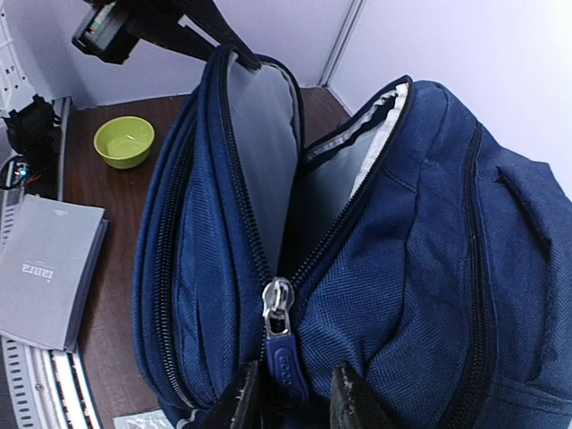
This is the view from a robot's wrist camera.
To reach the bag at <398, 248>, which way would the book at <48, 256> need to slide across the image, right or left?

Right

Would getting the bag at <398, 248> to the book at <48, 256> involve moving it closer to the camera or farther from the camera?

Farther

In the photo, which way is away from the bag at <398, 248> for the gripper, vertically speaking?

Down

